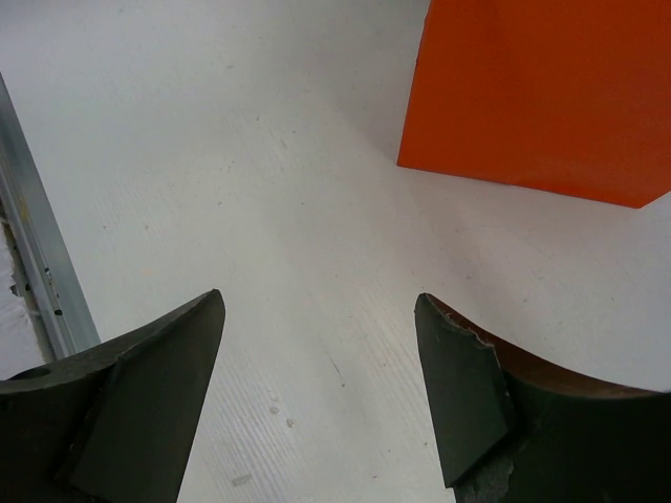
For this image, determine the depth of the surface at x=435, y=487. About 289 mm.
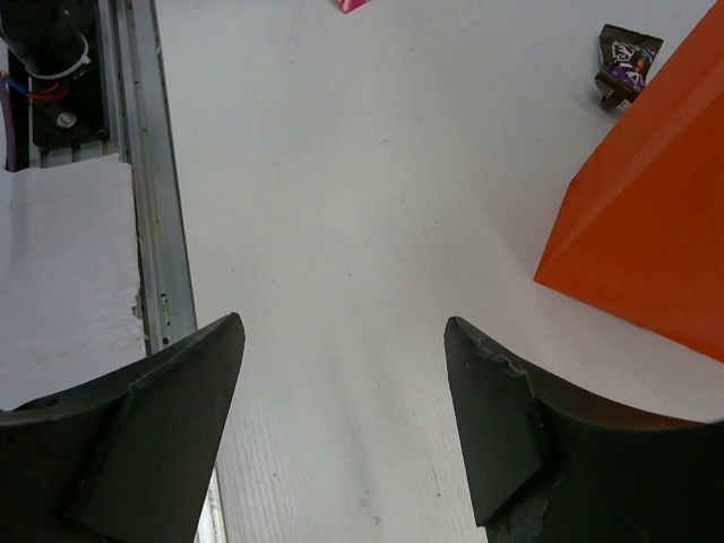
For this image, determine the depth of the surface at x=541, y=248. About 395 mm.
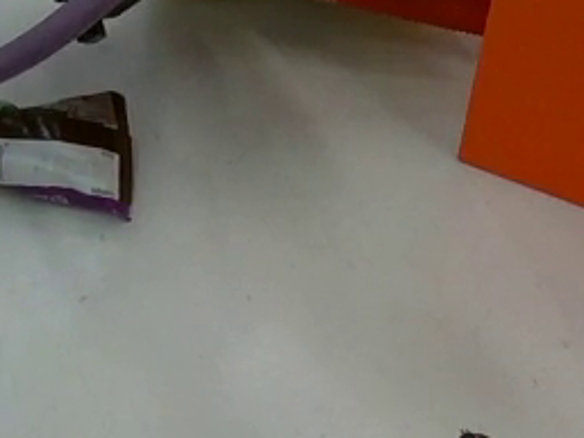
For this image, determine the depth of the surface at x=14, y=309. About 381 mm.
